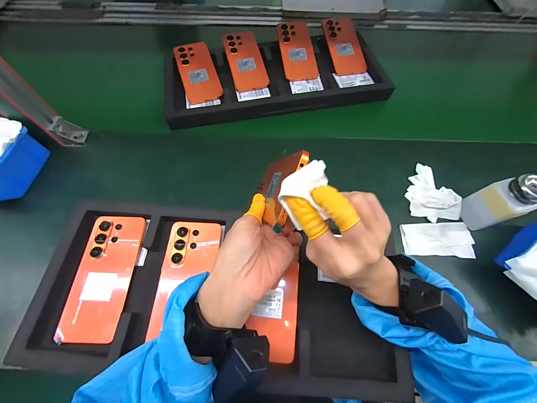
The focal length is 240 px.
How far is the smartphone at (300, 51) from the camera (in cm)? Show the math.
Opposite edges: (291, 22), (302, 80)
Physical size across the view ≈ 14.1 cm
Size in the image = sqrt((302 - 291)^2 + (80 - 22)^2) = 59 px
Depth = focal length * physical size / size in the image = 240 * 14.1 / 59 = 57.4 cm
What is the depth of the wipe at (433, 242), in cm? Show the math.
Opposite edges: (402, 240), (474, 240)
Physical size across the view ≈ 11.6 cm
Size in the image = 474 - 402 = 72 px
Depth = focal length * physical size / size in the image = 240 * 11.6 / 72 = 38.7 cm
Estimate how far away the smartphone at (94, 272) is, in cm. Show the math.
Opposite edges: (126, 216), (81, 343)
Physical size across the view ≈ 19.2 cm
Size in the image = sqrt((126 - 81)^2 + (343 - 216)^2) = 135 px
Depth = focal length * physical size / size in the image = 240 * 19.2 / 135 = 34.1 cm
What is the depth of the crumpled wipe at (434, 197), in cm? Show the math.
Opposite edges: (430, 167), (430, 222)
Physical size across the view ≈ 9.5 cm
Size in the image = 222 - 167 = 55 px
Depth = focal length * physical size / size in the image = 240 * 9.5 / 55 = 41.5 cm
